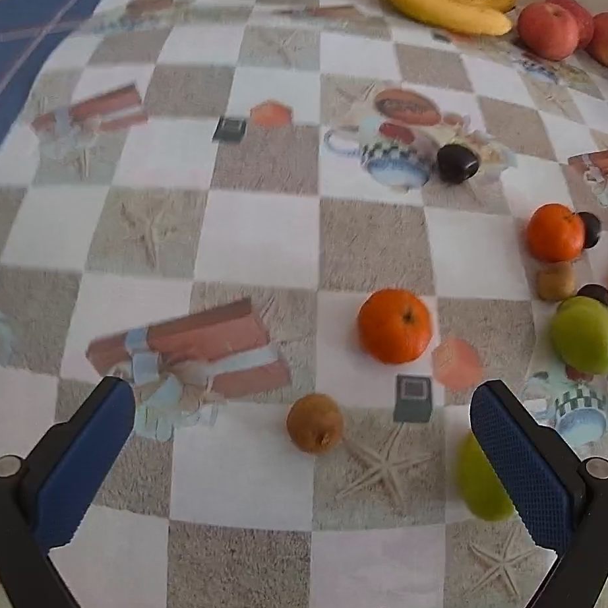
**Would you mind estimating how wide the brown kiwi is?
A. 2.4 cm
B. 4.4 cm**
A

**Can you estimate how wide the orange actually is?
A. 0.8 cm
B. 1.7 cm
C. 3.7 cm**
C

**In the actual world, the green pear @ (481,480) is how far from the brown kiwi @ (314,422)?
A. 4.4 cm
B. 7.9 cm**
B

